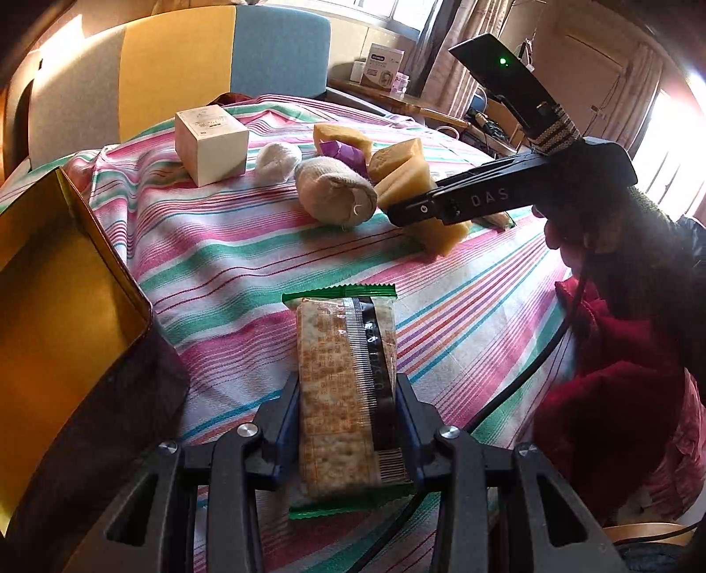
Operator: Which is nearer to us in this shot, the point at <175, 167> or the point at <532, 220>?
Robot: the point at <175, 167>
Operator: Looking at this photo, what's the depth of the point at <562, 178>?
Robot: 3.4 inches
Operator: Tell me which of the point at <397, 527> and the point at <227, 204> sits nearer to the lens.
Robot: the point at <397, 527>
Operator: Could you check if the point at <350, 424> is closer to the camera than 2 inches? True or false?
Robot: false
Operator: The point at <175, 167> from the point at <227, 204>, distance?
Robot: 4.0 inches
Operator: Tell me the distance from the viewpoint to the point at <328, 405>.
Robot: 3.8 inches
Operator: Give an estimate of the distance between the point at <328, 405> and the point at <532, 220>.
Robot: 18.5 inches
